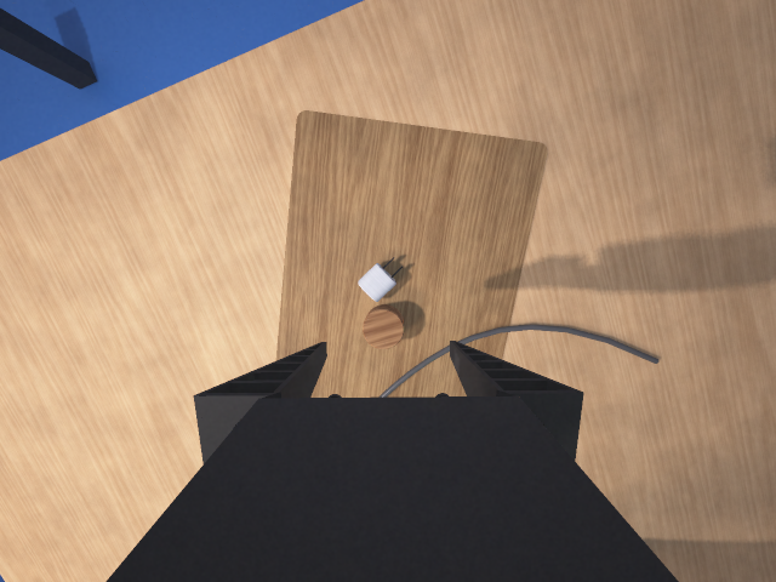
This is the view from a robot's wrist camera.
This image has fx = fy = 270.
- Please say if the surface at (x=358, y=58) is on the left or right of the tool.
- left
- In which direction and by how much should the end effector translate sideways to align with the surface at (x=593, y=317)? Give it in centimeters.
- 22.2 centimeters to the right
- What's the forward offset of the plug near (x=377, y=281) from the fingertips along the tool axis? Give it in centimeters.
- 11.4 centimeters
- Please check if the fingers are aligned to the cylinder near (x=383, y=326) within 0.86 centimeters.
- no
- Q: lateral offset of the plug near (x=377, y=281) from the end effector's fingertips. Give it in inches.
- 0.4 inches to the left
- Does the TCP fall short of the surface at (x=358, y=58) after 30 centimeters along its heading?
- no
